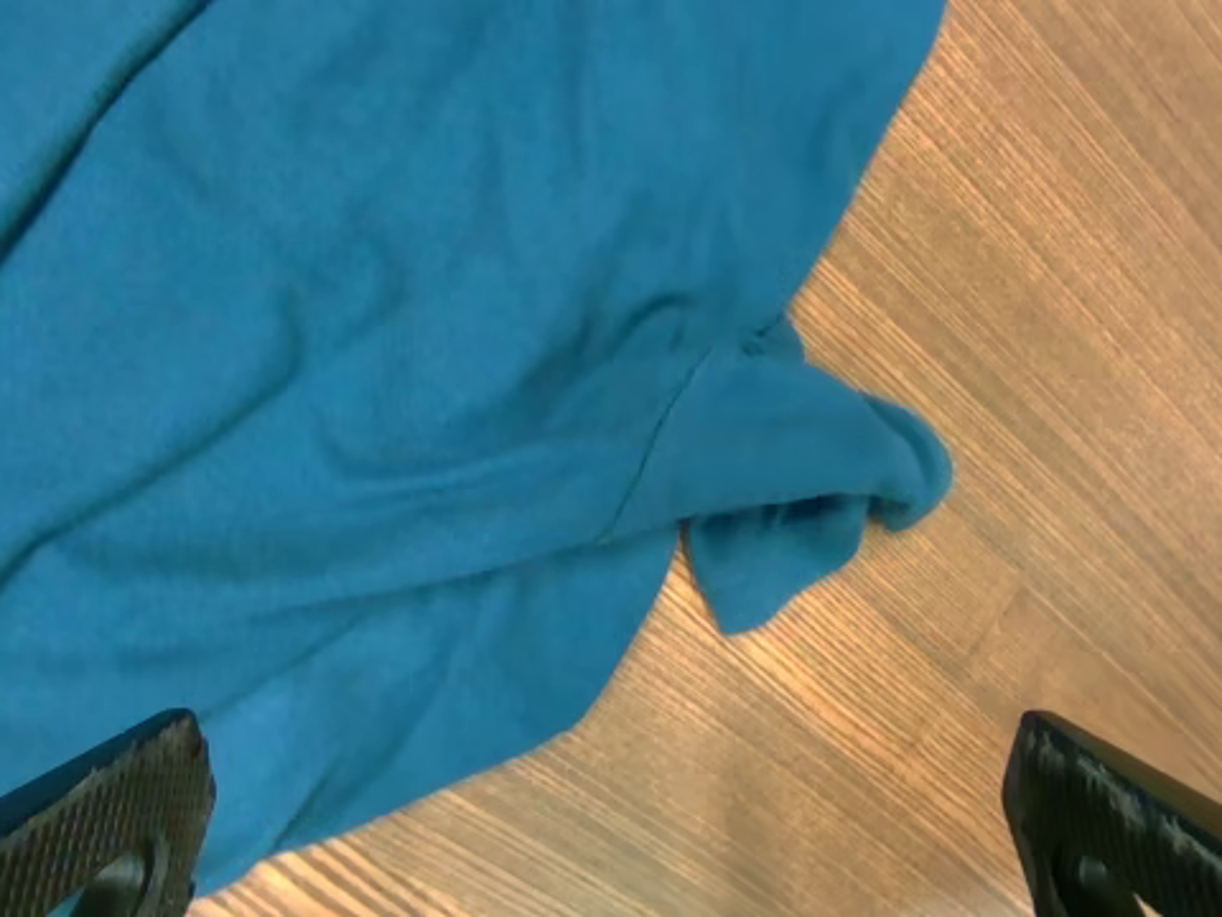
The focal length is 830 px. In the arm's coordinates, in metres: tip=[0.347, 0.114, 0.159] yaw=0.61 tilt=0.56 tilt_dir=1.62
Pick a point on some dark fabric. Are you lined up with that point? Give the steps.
Dark fabric: pixel (299, 347)
Spot straight below the gripper: (448, 585)
Gap right in the picture ≈ -0.040 m
Gap up in the picture ≈ 0.066 m
Picture right, in the arm's axes = (cos(yaw), sin(yaw)) = (cos(0.61), sin(0.61)) = (0.820, 0.573)
Picture up, in the arm's axes = (-sin(yaw), cos(yaw)) = (-0.573, 0.820)
Move = gap right · picture right + gap up · picture up = -0.040 · (0.820, 0.573) + 0.066 · (-0.573, 0.820) = (-0.071, 0.031) m
New position = tip + move = (0.347, 0.114) + (-0.071, 0.031) = (0.276, 0.145) m
Distance to move = √((-0.071)² + 0.031²) = 0.077 m
Lined up (within 0.02 m)? 0.077 ≥ 0.02, so no
